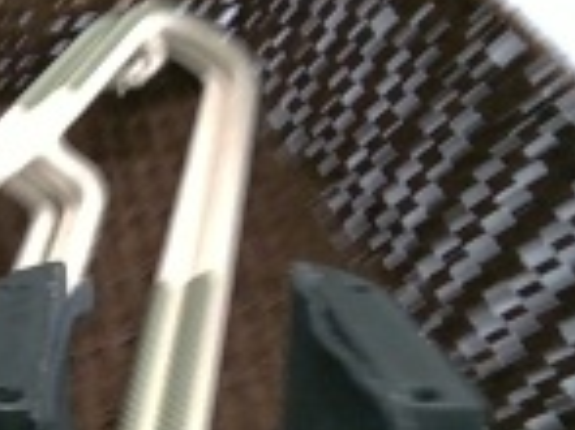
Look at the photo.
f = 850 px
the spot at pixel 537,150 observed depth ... 26 cm
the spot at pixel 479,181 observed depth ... 29 cm
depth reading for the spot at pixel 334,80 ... 34 cm
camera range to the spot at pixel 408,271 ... 32 cm
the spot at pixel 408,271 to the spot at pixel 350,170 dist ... 5 cm
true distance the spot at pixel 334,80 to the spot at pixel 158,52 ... 7 cm
